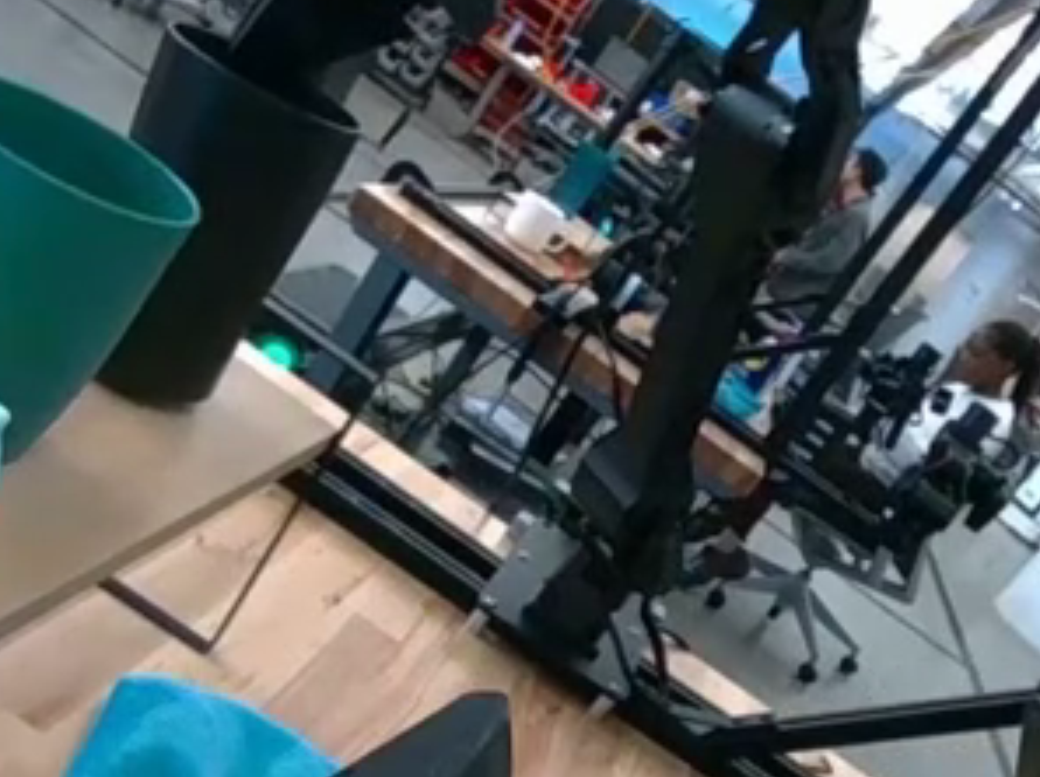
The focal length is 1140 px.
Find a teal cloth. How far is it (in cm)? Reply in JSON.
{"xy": [190, 768], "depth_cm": 47.8}
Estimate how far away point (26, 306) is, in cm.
33.1
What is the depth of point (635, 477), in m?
0.77
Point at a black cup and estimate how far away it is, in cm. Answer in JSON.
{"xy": [250, 141], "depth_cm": 41.0}
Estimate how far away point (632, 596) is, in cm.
86.5
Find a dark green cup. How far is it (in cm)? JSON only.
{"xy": [64, 215], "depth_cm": 31.7}
